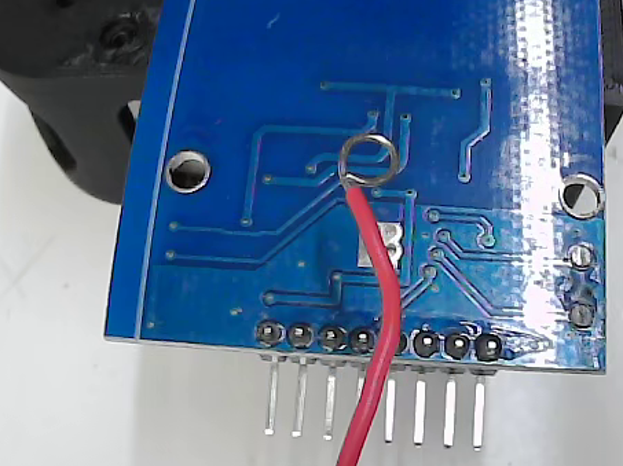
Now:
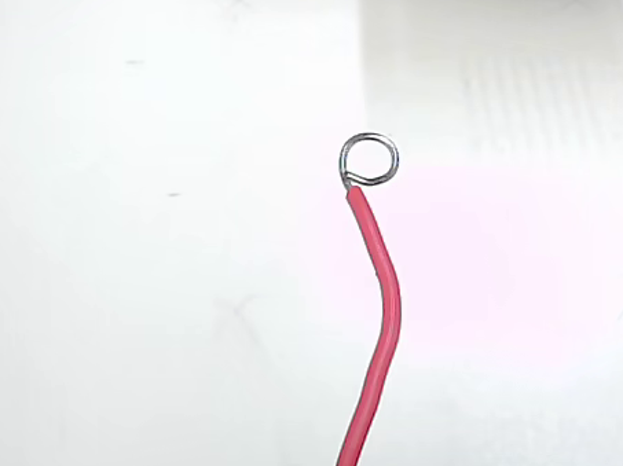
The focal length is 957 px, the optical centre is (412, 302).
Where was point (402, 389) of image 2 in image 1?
out of view
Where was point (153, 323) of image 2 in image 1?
out of view
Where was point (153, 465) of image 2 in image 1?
out of view
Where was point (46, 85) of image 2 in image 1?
out of view
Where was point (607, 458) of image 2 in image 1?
out of view
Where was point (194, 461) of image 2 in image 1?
out of view
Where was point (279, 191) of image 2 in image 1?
out of view
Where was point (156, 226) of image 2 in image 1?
out of view
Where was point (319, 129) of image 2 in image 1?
out of view
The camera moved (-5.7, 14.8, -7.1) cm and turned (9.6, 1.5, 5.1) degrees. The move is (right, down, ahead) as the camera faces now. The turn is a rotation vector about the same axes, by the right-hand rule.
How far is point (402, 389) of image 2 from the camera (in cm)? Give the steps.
Match in image 1: out of view, so can't triangulate
Estimated depth: about 24.4 cm
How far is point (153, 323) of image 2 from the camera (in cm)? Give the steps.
Match in image 1: out of view, so can't triangulate
Estimated depth: about 25.1 cm
